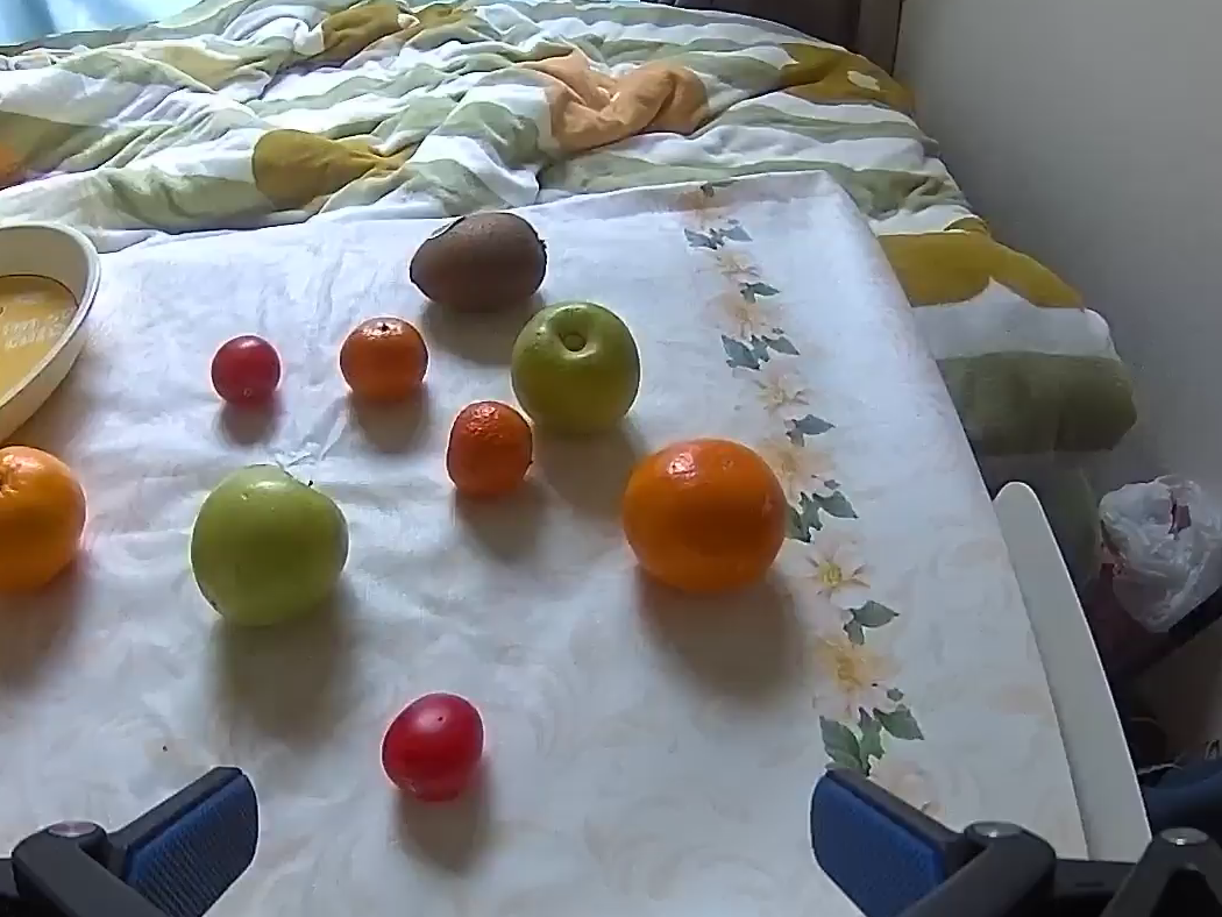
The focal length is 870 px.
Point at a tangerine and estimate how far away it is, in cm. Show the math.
Pixel: (701, 509)
Opposite edges: (622, 515), (786, 515)
Apparent size = 786 - 622 = 164 px
Physical size ≈ 5.7 cm
Distance = focal length * physical size / apparent size = 870 * 5.7 / 164 = 30.2 cm
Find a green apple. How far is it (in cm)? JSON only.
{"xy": [268, 546], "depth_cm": 27.0}
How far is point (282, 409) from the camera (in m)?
0.362
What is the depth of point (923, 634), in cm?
29.2
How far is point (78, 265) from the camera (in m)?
0.393
